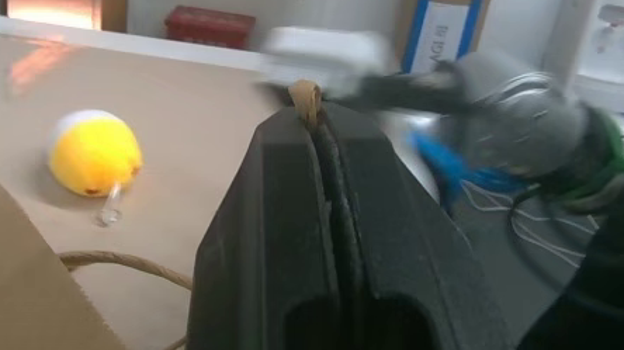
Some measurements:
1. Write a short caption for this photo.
A dark gripper holds the end of a brown cord above a table, with a yellow and white round object to the left and a blurry robot arm behind.
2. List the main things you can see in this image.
Gripper, brown cord, yellow and white round object, blurry robot arm, red box, cardboard, cables, table
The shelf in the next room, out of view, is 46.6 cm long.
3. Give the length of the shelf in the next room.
46.6 cm
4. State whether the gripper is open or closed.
The gripper is closed, or very nearly so, on the end of a brown cord.
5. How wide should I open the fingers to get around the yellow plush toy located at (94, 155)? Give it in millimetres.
Width-wise, the yellow plush toy located at (94, 155) comes in at 75 mm.
